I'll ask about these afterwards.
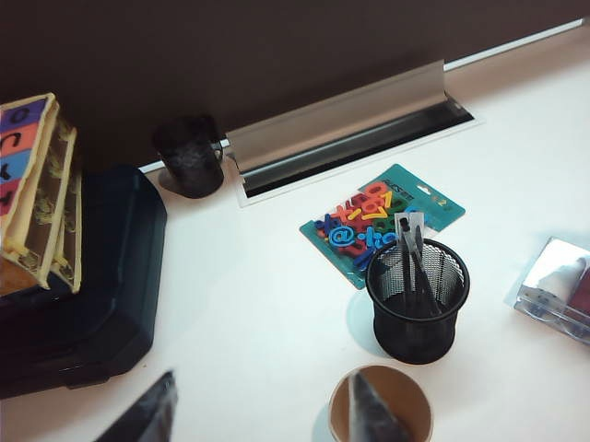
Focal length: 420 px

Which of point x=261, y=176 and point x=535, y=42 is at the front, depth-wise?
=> point x=261, y=176
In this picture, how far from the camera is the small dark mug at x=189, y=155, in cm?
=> 59.5 centimetres
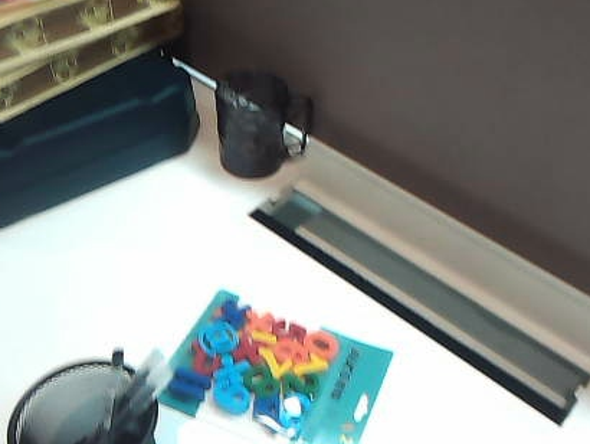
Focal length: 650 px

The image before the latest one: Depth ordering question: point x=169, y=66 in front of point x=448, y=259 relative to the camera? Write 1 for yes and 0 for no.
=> 0
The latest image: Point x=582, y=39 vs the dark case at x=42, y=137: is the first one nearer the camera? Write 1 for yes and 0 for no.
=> 1
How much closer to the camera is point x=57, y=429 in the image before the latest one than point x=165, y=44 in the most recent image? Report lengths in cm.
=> 33.0 centimetres
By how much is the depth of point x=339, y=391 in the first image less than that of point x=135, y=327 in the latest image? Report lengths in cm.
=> 26.0 centimetres
